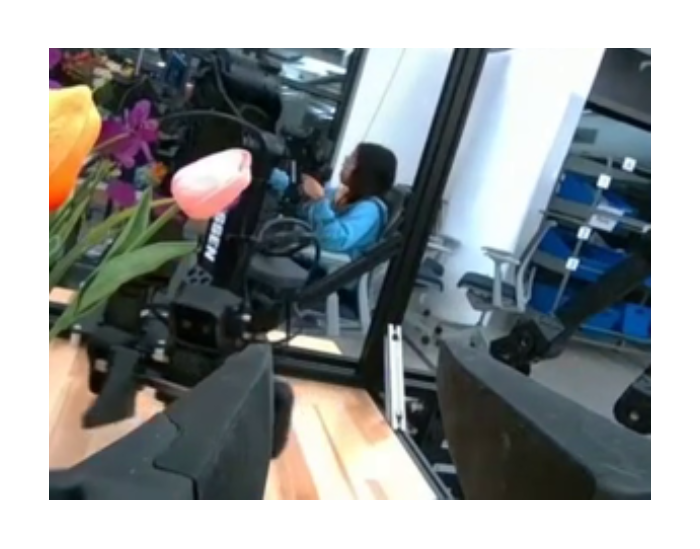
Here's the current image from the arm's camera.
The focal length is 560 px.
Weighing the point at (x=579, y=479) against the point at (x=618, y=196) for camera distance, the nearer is the point at (x=579, y=479).
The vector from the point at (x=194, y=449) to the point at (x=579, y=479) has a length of four centimetres.
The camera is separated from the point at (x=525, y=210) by four hundred fifty centimetres.
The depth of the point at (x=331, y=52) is four hundred fifty-eight centimetres.
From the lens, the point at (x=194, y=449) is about six centimetres away.
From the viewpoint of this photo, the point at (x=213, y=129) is fifty-six centimetres away.
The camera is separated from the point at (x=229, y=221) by fifty-five centimetres.
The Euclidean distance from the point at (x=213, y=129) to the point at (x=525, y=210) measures four hundred twenty-four centimetres.
